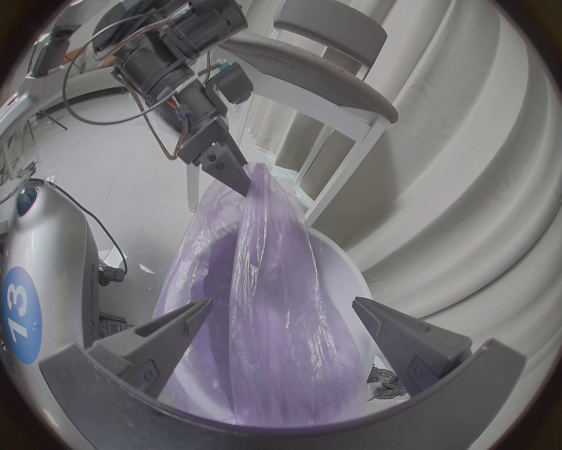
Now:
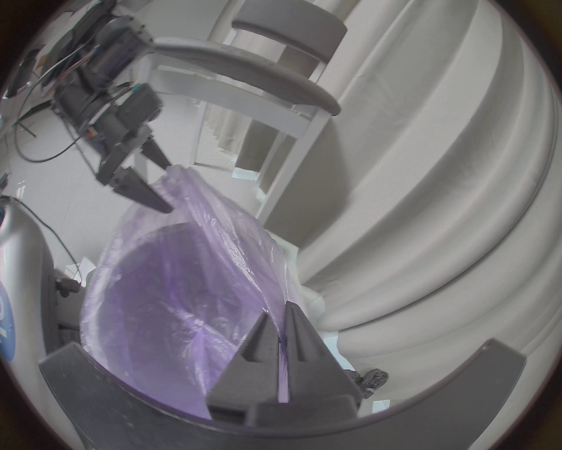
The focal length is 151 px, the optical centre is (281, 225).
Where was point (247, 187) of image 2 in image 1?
[287, 185]
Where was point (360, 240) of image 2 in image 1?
[408, 244]
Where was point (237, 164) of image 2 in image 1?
[277, 163]
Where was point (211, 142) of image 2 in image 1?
[249, 141]
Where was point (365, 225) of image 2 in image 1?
[413, 229]
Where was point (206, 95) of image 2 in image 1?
[274, 93]
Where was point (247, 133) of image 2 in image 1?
[289, 133]
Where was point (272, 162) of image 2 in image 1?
[314, 162]
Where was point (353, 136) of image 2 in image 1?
[403, 143]
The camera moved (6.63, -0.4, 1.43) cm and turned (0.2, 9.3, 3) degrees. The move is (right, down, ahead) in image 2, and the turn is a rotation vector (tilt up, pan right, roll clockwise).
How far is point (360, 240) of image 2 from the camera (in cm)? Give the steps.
Match in image 1: (408, 244)
Lens distortion: too large to triangulate
Depth ≈ 30.1 cm
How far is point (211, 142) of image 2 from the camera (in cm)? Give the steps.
Match in image 1: (249, 141)
Lens distortion: too large to triangulate
Depth ≈ 84.7 cm
